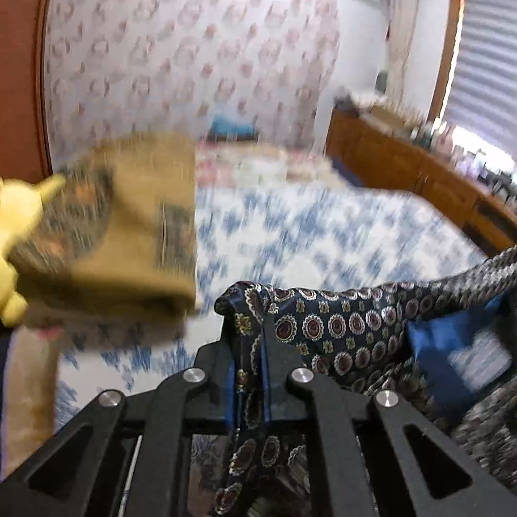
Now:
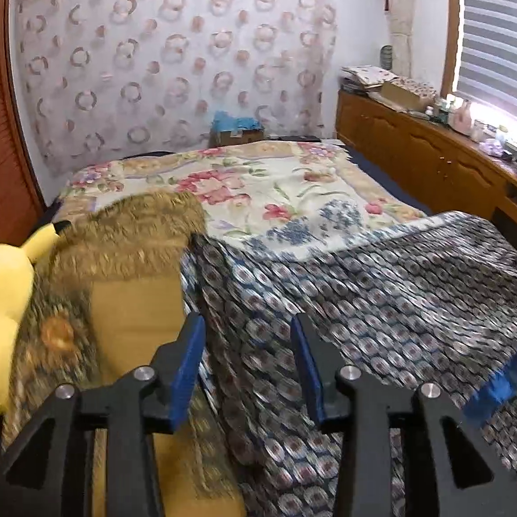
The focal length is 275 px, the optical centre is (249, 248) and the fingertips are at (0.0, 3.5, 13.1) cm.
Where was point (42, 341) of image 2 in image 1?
[73, 193]
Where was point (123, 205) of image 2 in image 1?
[143, 137]
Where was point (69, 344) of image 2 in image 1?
[91, 195]
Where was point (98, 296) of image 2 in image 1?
[120, 172]
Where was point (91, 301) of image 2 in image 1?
[114, 173]
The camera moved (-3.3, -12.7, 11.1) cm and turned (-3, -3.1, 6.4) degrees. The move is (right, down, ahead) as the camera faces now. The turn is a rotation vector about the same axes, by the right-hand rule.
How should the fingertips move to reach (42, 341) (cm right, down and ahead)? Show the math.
In image 1: (73, 193)
Lens distortion: too large to triangulate
Depth ~ 15.7 cm
Right of the camera ~ -15.8 cm
Down from the camera ~ 7.1 cm
From the fingertips = (right, down, depth) - fingertips = (-15.8, 7.1, 15.7) - (0.0, 3.5, 13.1) = (-15.8, 3.6, 2.6) cm
Would closing now pinch that exact spot? no
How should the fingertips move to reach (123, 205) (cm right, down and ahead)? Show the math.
In image 1: (143, 137)
Lens distortion: too large to triangulate
Depth ~ 25.7 cm
Right of the camera ~ -12.8 cm
Down from the camera ~ -4.4 cm
From the fingertips = (right, down, depth) - fingertips = (-12.8, -4.4, 25.7) - (0.0, 3.5, 13.1) = (-12.8, -7.9, 12.6) cm
Would closing now pinch that exact spot? no
